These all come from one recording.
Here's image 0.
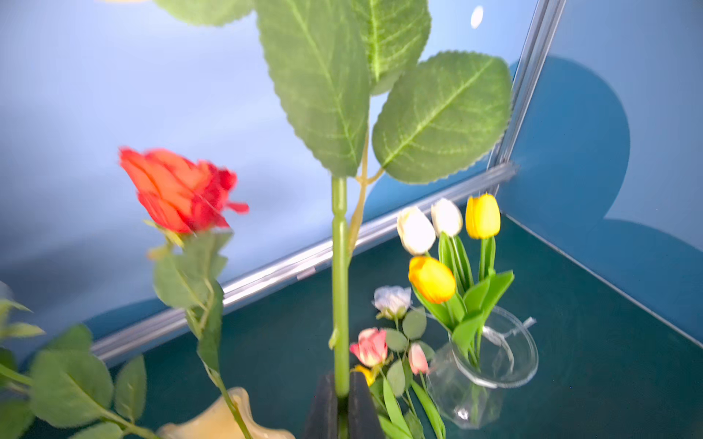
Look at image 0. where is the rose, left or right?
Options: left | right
left

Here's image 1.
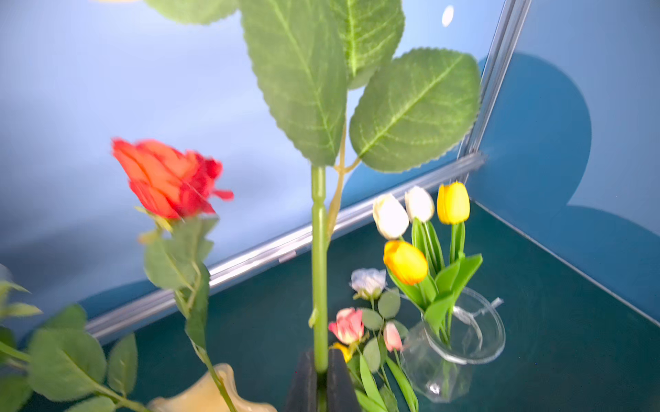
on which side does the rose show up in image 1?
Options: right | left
left

